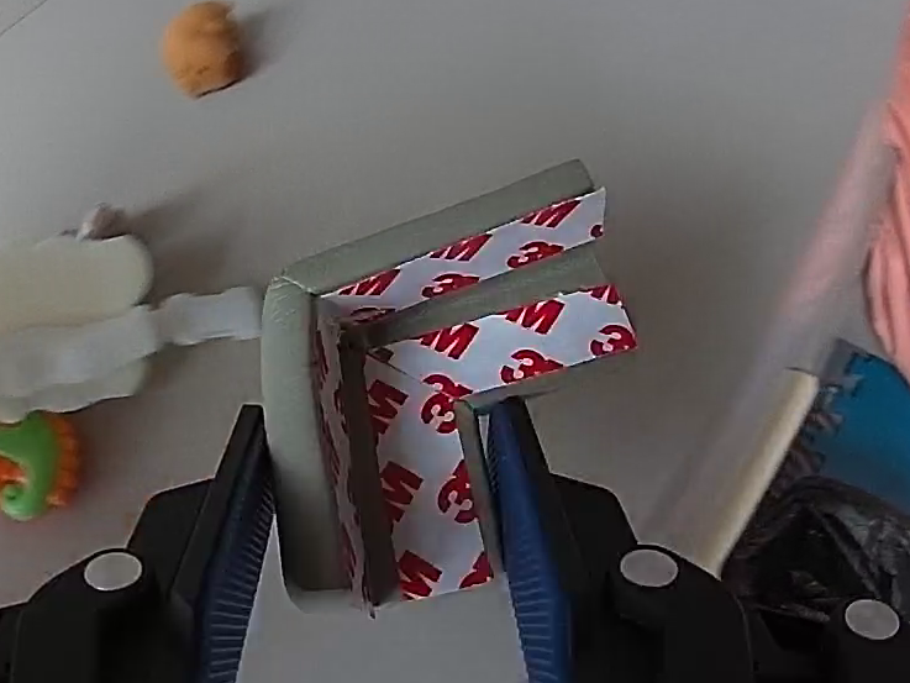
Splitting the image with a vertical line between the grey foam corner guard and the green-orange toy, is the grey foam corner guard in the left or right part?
right
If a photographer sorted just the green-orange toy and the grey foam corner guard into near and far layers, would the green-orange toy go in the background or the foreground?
the background
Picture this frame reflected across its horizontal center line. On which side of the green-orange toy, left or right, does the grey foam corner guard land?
right
